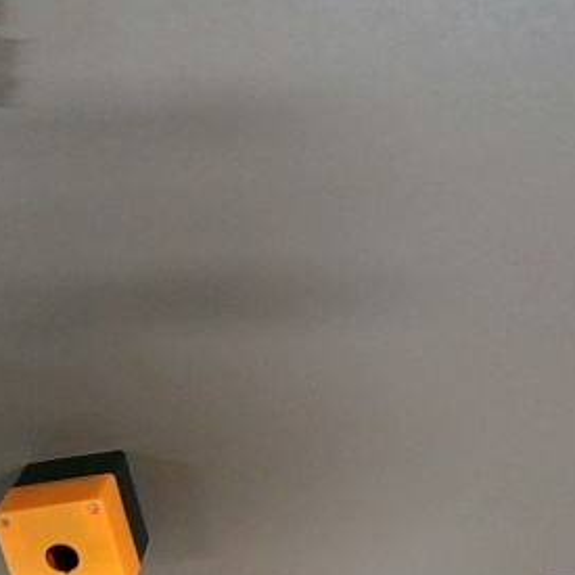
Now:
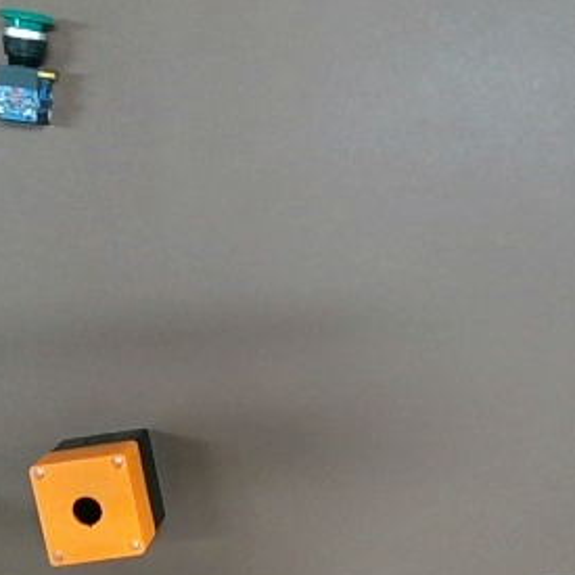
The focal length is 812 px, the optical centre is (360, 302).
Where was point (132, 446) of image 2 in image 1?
[109, 481]
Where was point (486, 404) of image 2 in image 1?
[504, 417]
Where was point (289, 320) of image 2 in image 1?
[283, 332]
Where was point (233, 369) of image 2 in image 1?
[219, 385]
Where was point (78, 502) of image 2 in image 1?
[51, 550]
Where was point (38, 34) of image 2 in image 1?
out of view
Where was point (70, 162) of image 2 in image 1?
[9, 151]
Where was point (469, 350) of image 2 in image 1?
[487, 360]
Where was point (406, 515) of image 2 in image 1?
[414, 530]
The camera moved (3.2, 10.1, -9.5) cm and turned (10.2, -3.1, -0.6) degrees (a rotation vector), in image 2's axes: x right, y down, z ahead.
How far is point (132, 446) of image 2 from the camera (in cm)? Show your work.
In image 1: (109, 481)
Lens distortion: small
With the camera's turn undone = (109, 481) rotated by (-10.2, 3.1, 0.6) degrees = (141, 634)
Shift in y = 634 - 446 = 188 px
Pixels from centre = 634 - 302 = 332 px
Depth = (focal length · move down - pixels from centre · move ahead) / shift = (812 · 10.1 - 332 · (-9.5)) / 188 = (8201.2 - (-3154)) / 188 = 11355.2 / 188 = 60.4 cm
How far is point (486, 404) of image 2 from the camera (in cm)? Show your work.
In image 1: (504, 417)
Lens distortion: small
With the camera's turn undone = (504, 417) rotated by (-10.2, 3.1, 0.6) degrees = (555, 574)
Shift in y = 574 - 404 = 170 px
Pixels from centre = 574 - 302 = 272 px
Depth = (focal length · move down - pixels from centre · move ahead) / shift = (812 · 10.1 - 272 · (-9.5)) / 170 = (8201.2 - (-2584)) / 170 = 10785.2 / 170 = 63.4 cm
